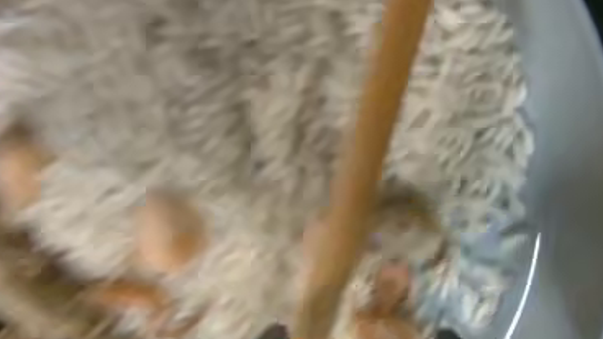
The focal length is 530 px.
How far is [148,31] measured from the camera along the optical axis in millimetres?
108

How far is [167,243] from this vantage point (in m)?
0.120

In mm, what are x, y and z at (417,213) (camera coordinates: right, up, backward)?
(24, -9, -109)

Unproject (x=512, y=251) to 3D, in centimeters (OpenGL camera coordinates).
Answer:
(4.5, -1.7, -11.0)

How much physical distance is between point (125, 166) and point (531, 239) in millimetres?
87

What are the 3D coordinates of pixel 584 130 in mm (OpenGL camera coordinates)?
(56, 8, -100)

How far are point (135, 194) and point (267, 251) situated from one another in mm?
31

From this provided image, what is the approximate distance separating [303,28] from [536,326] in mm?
82

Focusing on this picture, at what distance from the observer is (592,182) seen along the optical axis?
0.336 ft

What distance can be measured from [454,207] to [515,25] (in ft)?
0.124

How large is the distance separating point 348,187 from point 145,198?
44 mm

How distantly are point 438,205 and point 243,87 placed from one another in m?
0.047

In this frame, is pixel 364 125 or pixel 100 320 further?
pixel 100 320

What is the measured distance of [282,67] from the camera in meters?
0.106

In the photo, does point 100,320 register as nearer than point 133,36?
No

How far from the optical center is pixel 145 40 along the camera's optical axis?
0.108m

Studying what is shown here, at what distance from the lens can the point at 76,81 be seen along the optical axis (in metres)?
0.112

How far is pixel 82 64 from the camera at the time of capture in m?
0.111

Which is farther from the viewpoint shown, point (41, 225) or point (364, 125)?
point (41, 225)

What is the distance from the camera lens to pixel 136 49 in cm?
10.9

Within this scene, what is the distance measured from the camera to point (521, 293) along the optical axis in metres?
0.114
